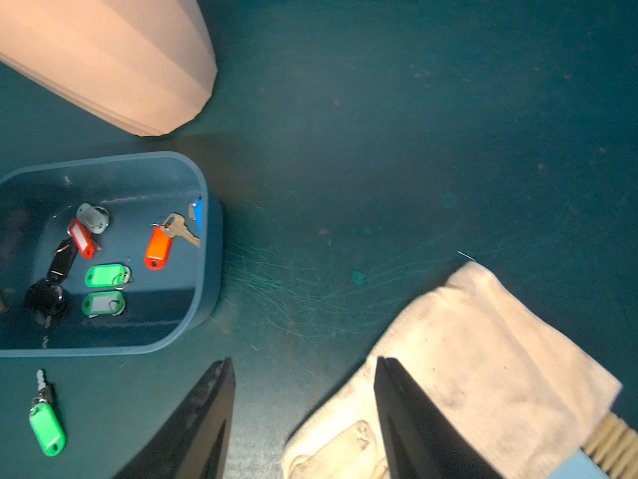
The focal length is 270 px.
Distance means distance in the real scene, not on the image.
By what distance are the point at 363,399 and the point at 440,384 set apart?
0.216 feet

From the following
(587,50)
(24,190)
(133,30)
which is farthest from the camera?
(587,50)

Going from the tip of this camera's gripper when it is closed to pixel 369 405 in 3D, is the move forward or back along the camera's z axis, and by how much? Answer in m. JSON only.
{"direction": "forward", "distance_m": 0.147}

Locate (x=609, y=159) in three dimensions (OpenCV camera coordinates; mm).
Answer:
(295, -76, 298)

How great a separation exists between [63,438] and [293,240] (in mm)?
292

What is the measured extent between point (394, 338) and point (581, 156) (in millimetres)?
265

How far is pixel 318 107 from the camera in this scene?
32.5cm

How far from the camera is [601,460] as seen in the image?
0.237 metres

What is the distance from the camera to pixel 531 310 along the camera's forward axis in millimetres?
267

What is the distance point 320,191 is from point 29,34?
258mm

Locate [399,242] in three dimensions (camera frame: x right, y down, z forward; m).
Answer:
(0.081, 0.003, 0.285)

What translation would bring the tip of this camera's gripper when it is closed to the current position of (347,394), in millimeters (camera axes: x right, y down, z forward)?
(28, 80, 149)

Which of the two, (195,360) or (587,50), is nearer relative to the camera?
(195,360)

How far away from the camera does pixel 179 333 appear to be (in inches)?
8.16

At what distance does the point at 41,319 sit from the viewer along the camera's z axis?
0.268m

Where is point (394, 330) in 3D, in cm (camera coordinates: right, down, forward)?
(6.8, 7.7, 25.6)

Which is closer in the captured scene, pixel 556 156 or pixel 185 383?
pixel 185 383

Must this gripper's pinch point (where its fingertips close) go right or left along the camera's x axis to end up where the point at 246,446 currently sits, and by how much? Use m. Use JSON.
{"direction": "left", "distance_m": 0.064}

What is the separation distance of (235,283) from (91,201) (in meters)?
0.206

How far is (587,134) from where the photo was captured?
306 mm

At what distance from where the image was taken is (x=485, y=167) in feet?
0.988

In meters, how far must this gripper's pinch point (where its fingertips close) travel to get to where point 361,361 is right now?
0.181

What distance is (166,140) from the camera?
0.323 metres

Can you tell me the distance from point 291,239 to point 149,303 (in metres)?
0.167

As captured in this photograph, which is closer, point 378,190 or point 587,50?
point 378,190

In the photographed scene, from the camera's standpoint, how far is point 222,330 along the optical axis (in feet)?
0.885

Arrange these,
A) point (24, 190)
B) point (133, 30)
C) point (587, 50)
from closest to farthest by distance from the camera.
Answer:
point (133, 30)
point (24, 190)
point (587, 50)
